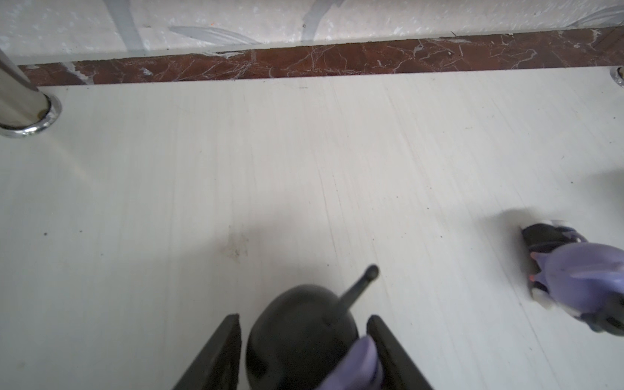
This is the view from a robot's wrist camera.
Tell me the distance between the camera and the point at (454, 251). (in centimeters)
13.8 centimetres

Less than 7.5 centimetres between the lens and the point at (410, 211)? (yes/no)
no

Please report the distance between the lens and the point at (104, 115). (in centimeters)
14.4 centimetres

